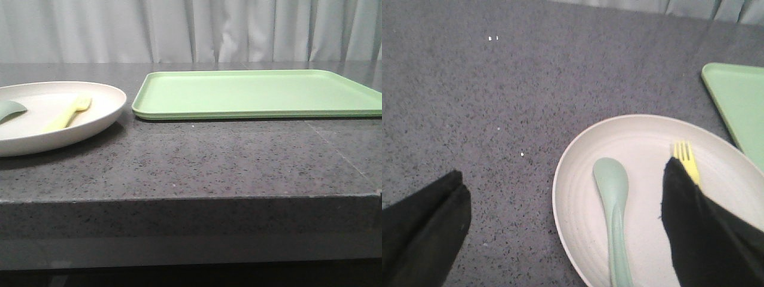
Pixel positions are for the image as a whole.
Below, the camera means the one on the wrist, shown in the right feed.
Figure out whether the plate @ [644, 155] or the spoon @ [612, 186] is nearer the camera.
spoon
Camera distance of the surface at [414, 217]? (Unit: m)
0.071
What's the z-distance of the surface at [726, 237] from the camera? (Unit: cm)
7.2
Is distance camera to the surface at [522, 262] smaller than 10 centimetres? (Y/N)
N
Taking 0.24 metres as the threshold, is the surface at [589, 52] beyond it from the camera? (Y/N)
Y
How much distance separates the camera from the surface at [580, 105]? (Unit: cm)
39.8
